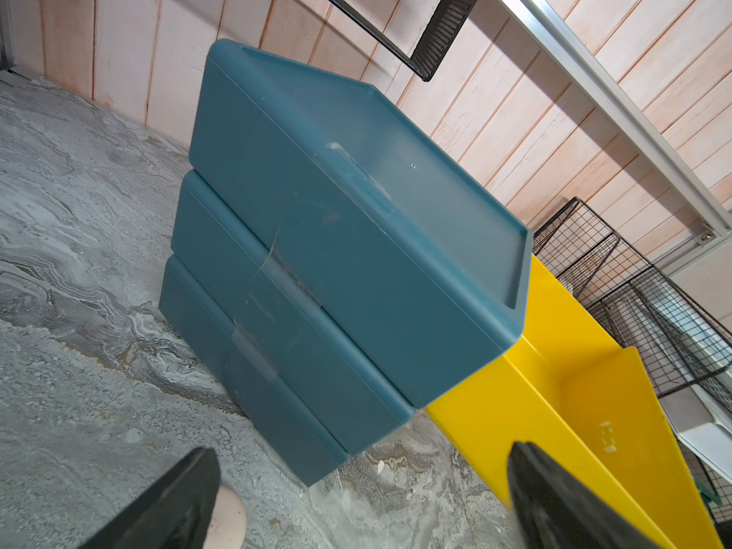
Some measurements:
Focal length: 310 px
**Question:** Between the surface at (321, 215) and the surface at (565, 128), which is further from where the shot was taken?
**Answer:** The surface at (565, 128)

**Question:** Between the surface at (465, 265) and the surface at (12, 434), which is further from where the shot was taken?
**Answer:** The surface at (12, 434)

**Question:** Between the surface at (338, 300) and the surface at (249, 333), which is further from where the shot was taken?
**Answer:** The surface at (249, 333)

